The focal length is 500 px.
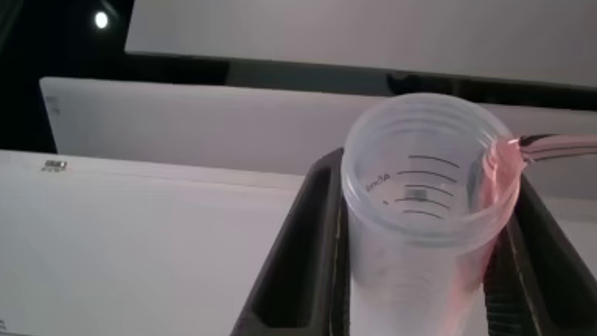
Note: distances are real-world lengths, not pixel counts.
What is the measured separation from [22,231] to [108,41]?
92.18 inches

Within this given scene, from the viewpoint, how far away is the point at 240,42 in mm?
1618

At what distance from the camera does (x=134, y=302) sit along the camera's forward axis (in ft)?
3.676

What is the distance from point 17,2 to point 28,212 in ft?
7.268

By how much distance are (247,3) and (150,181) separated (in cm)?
84.1

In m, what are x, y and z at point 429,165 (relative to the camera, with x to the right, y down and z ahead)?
(0.030, -0.001, 0.112)

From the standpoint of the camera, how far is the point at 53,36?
3.035 meters

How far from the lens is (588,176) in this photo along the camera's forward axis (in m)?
0.985

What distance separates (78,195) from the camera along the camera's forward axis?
1.050 m

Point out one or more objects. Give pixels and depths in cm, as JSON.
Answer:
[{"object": "tube", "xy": [411, 285], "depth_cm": 9.8}]

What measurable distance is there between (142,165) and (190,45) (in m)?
0.739

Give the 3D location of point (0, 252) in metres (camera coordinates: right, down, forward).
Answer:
(-0.641, 0.186, 1.172)

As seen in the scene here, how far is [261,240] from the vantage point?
0.969 meters

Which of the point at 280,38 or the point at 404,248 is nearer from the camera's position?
the point at 404,248

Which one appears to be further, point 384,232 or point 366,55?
point 366,55

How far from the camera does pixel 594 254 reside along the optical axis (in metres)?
0.791

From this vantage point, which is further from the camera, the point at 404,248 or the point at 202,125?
the point at 202,125

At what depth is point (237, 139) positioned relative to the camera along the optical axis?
3.985ft
